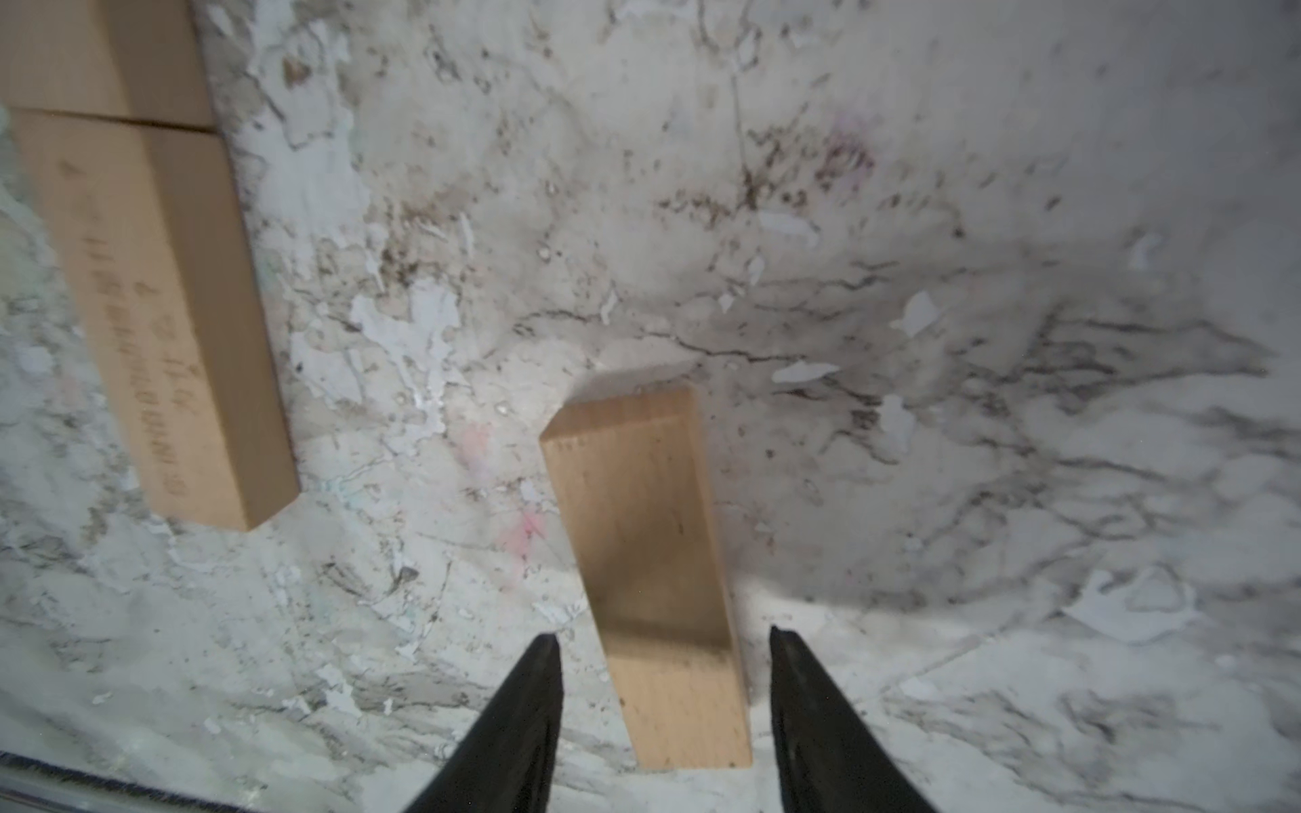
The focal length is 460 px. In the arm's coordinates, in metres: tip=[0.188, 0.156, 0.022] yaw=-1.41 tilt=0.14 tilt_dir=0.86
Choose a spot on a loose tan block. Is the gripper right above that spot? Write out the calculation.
Loose tan block: at (648, 535)
Where the gripper would land: (658, 643)
Offset right in the image ≈ -0.003 m
Offset up in the image ≈ 0.027 m
Image right, in the arm's axes = (cos(yaw), sin(yaw)) = (cos(-1.41), sin(-1.41)) = (0.160, -0.987)
Image up, in the arm's axes = (-sin(yaw), cos(yaw)) = (0.987, 0.160)
Move = offset right * image right + offset up * image up = -0.003 * (0.160, -0.987) + 0.027 * (0.987, 0.160) = (0.026, 0.007) m
Goal = tip + move = (0.188, 0.156) + (0.026, 0.007) = (0.214, 0.163) m
Length of the move = sqrt(0.026^2 + 0.007^2) = 0.027 m
Lined up (within 0.02 m)? 0.027 >= 0.02, so no
